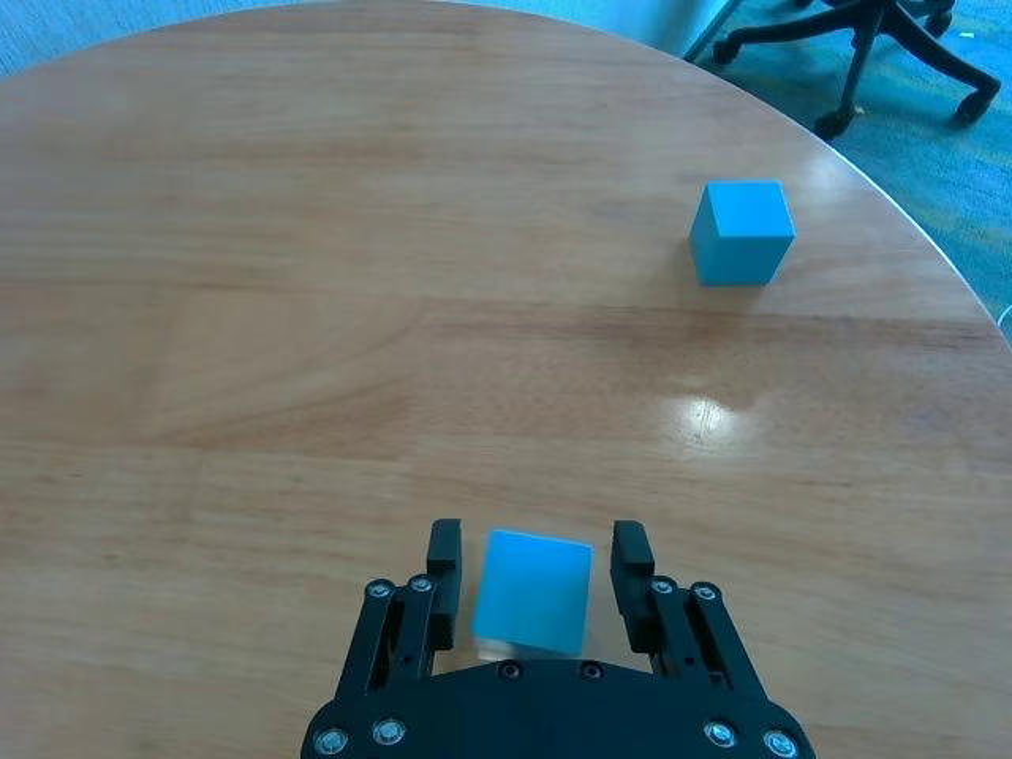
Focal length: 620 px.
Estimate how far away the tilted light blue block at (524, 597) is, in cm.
17.5
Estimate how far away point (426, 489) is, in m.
0.221
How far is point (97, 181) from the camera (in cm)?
30.9
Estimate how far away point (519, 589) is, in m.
0.173
